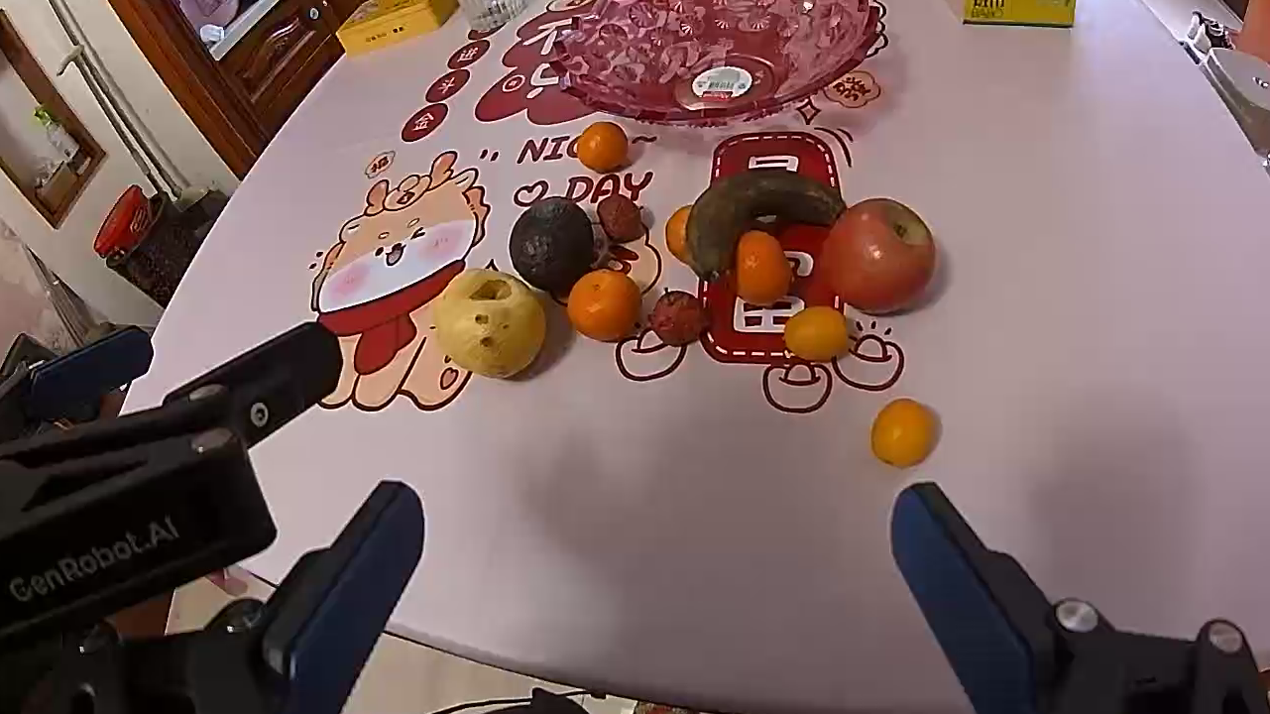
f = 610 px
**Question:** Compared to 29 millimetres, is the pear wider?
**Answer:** Yes.

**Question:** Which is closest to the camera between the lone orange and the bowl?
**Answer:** The lone orange.

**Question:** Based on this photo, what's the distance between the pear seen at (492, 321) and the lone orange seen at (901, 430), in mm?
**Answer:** 233 millimetres.

